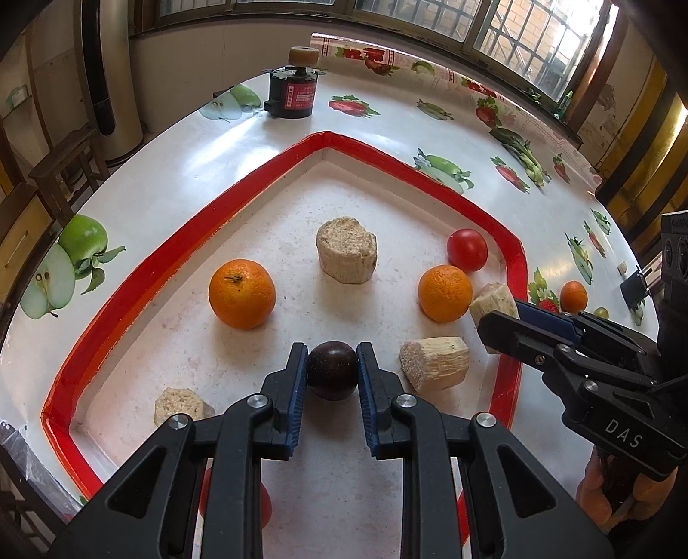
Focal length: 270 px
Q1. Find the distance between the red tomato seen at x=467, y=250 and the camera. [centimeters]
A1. Roughly 16.9 cm.

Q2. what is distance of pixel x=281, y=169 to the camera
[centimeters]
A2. Looks like 18.5 cm.

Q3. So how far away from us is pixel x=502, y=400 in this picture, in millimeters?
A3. Around 116 mm.

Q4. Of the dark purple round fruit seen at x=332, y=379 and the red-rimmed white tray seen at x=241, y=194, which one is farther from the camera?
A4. Farther: the red-rimmed white tray

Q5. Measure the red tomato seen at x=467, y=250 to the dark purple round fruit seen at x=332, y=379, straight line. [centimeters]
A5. Around 13.0 cm, point to point.

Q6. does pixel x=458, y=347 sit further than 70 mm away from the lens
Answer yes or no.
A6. yes

